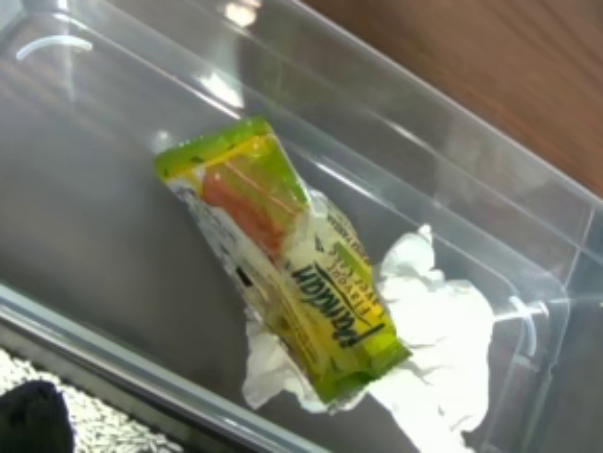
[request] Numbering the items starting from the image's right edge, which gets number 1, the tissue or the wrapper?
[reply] the tissue
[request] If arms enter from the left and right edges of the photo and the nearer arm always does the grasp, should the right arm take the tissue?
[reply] yes
